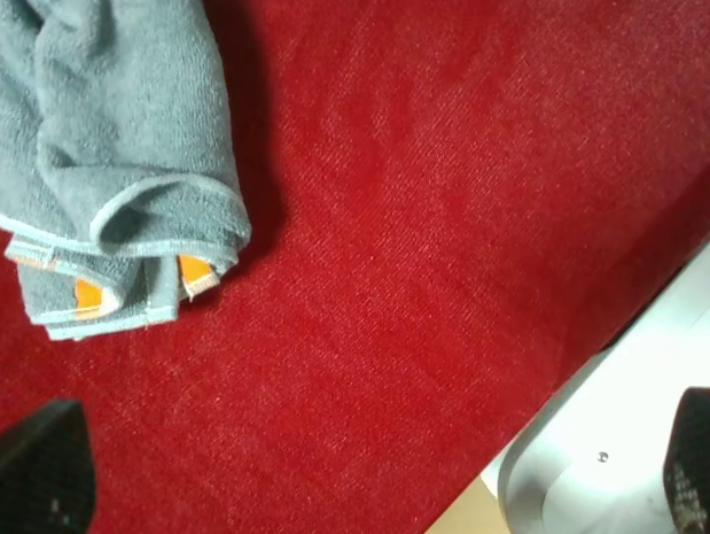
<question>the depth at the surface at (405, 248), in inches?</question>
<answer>15.5</answer>
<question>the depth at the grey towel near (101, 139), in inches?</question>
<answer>12.9</answer>
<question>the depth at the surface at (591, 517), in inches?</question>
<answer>21.6</answer>
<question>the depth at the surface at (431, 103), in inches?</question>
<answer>15.5</answer>
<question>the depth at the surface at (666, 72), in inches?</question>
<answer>15.3</answer>
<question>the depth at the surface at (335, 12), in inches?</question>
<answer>15.5</answer>
